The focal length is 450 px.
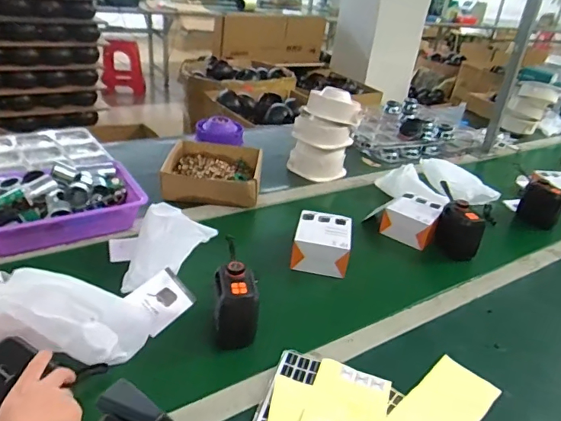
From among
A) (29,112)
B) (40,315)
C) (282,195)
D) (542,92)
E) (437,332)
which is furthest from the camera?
(29,112)

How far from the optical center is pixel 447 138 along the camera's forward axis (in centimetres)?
145.1

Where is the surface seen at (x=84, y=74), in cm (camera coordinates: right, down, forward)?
(-100.0, -69.7, 235.3)

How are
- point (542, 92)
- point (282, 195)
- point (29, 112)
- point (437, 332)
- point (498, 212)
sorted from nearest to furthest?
point (437, 332)
point (282, 195)
point (498, 212)
point (542, 92)
point (29, 112)

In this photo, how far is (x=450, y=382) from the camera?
0.613 metres

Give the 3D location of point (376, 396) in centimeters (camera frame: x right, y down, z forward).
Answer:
(12.4, 23.9, 58.1)

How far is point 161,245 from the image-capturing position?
0.743 meters

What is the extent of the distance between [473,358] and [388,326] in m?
0.129

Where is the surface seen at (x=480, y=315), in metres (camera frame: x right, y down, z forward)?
(0.334, 0.175, 0.750)

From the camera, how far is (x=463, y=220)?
0.883 metres

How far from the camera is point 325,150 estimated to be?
1121 mm

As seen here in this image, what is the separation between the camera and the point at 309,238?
2.647ft

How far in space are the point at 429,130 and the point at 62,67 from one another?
1.808 m

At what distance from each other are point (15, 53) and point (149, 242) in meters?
1.859

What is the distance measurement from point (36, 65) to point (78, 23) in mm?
301

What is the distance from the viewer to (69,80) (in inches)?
90.12

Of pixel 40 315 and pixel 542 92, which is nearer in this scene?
pixel 40 315

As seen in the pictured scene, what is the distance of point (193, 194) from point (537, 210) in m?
0.794

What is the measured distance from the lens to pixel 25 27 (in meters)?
2.134

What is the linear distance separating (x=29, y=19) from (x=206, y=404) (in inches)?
87.96

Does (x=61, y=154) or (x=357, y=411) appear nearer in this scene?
(x=357, y=411)

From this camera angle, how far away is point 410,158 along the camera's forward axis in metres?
1.339

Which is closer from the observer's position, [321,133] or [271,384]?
[271,384]
